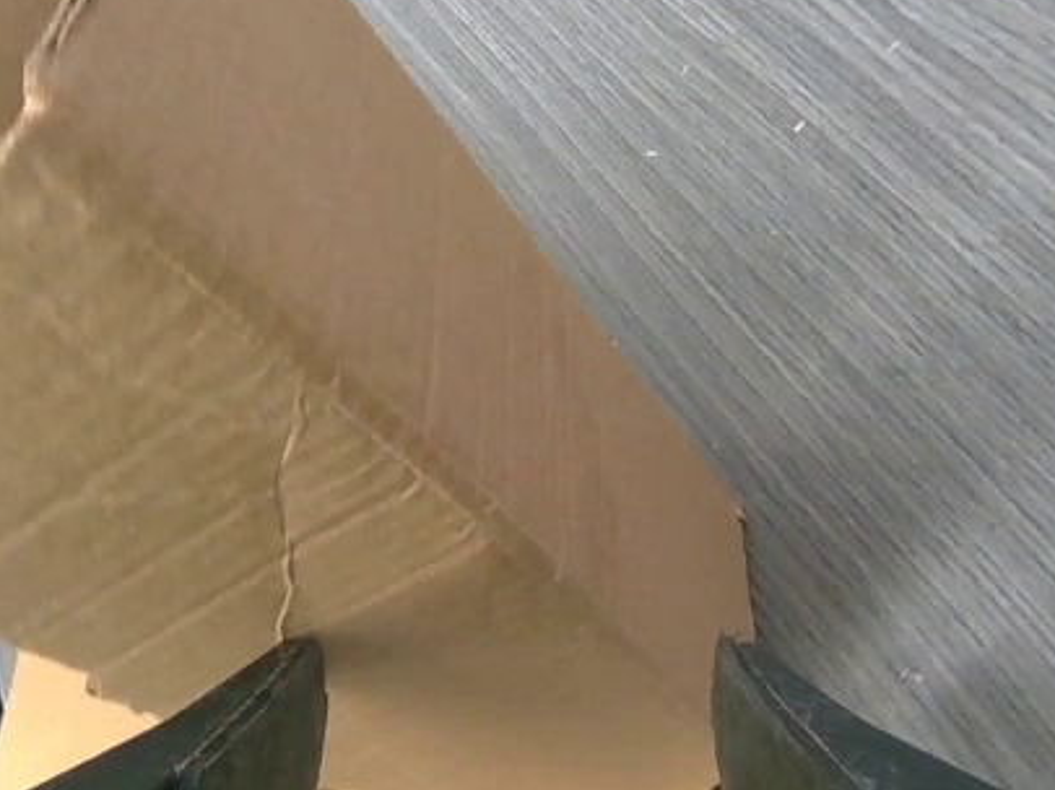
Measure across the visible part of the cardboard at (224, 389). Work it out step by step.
Physical size ≈ 10.2 cm
Edge pixels: (99, 686), (375, 36)
Apparent size = √((375 - 99)² + (686 - 36)²) = 706 px
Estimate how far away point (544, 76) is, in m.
0.309
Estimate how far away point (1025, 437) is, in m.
0.207
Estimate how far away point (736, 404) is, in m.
0.249
